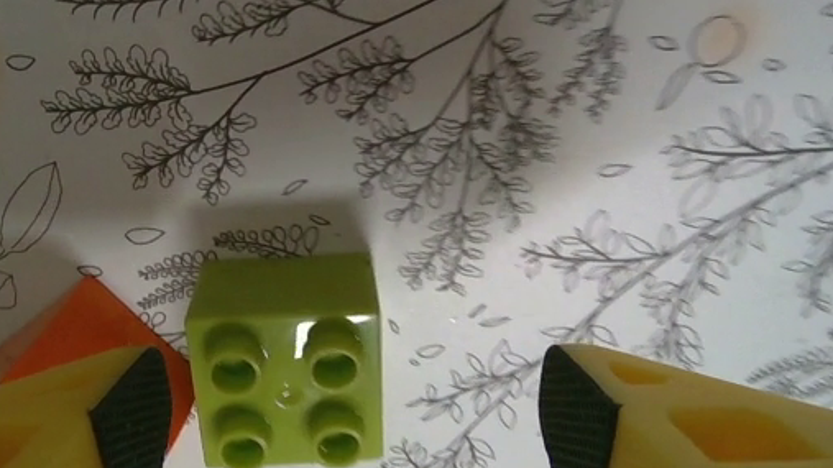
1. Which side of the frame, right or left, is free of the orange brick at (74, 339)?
right
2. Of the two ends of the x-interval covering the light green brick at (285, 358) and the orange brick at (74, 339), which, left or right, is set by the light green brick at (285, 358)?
right
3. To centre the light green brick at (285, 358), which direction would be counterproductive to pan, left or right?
right
